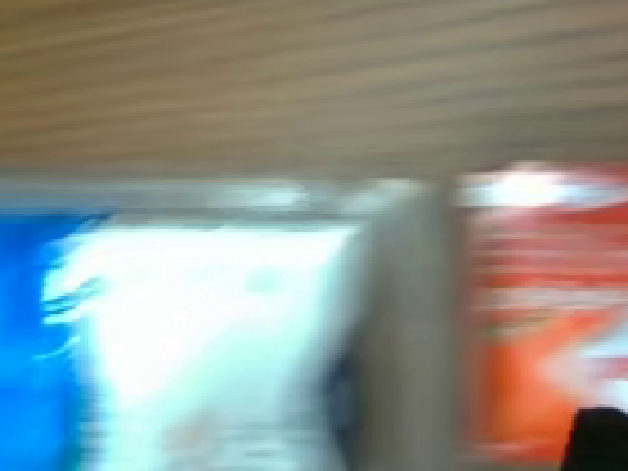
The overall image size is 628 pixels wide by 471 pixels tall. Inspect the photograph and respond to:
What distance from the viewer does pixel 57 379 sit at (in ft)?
0.877

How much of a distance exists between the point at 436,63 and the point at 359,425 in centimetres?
12.6

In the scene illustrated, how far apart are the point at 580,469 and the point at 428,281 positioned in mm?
199

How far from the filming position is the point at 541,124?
29.7cm

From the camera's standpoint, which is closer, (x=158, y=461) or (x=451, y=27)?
(x=158, y=461)

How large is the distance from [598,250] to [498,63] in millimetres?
74

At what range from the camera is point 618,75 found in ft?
0.969

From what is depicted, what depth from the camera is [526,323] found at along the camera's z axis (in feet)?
0.863

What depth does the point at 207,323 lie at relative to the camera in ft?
0.833

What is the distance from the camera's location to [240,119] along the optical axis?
30.1cm

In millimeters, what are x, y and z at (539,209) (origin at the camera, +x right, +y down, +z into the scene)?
(65, -9, 267)

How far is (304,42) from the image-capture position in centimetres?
30.0

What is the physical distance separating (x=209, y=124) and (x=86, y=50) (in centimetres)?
5.6

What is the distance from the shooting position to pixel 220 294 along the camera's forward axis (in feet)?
0.832

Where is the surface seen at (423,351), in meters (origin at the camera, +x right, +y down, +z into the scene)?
(0.035, 0.038, 0.299)

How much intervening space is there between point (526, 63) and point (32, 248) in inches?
7.04

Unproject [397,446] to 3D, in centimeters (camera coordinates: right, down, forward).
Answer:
(2.6, 7.0, 30.0)

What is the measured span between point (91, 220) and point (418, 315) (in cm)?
11.6

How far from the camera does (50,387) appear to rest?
0.268m

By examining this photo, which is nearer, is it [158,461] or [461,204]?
[158,461]

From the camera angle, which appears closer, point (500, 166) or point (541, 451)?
point (541, 451)
